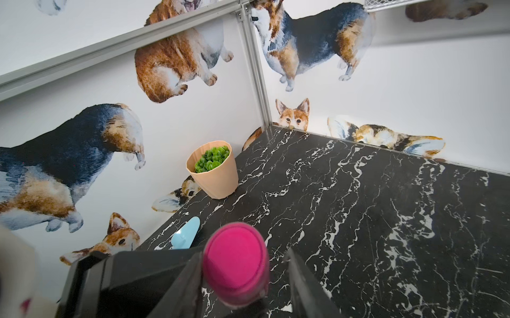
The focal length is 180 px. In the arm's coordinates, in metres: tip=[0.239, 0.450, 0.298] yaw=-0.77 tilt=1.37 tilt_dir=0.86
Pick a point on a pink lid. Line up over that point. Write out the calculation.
Pink lid: at (236, 257)
Where the gripper would land: (248, 262)
Error right in the picture ≈ -0.002 m
Error up in the picture ≈ -0.004 m
Picture right, in the arm's axes = (cos(yaw), sin(yaw)) = (cos(-0.77), sin(-0.77)) = (0.718, -0.696)
Picture up, in the arm's axes = (-sin(yaw), cos(yaw)) = (0.696, 0.718)
Move = error right · picture right + error up · picture up = -0.002 · (0.718, -0.696) + (-0.004) · (0.696, 0.718) = (-0.004, -0.001) m
Target = tip + move = (0.239, 0.450) + (-0.004, -0.001) = (0.235, 0.449) m
Distance to move = √((-0.004)² + (-0.001)²) = 0.004 m
Lined up before moving (within 0.02 m)? 0.004 < 0.02, so yes
